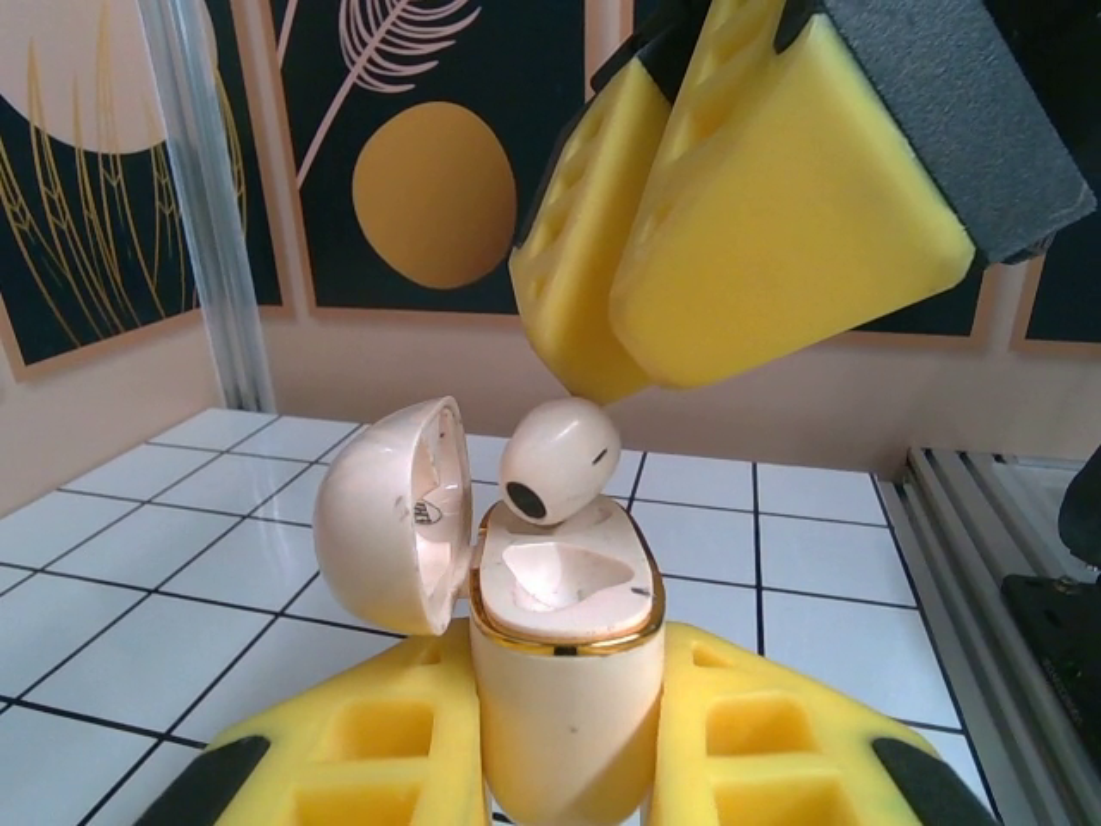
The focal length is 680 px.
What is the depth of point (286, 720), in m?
0.070
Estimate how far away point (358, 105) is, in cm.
66.8
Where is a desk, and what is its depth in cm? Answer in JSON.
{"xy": [138, 585], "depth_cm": 46.8}
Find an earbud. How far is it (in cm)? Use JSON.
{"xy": [559, 456], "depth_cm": 8.5}
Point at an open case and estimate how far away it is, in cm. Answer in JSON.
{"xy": [565, 671], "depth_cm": 7.0}
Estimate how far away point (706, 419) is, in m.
0.691
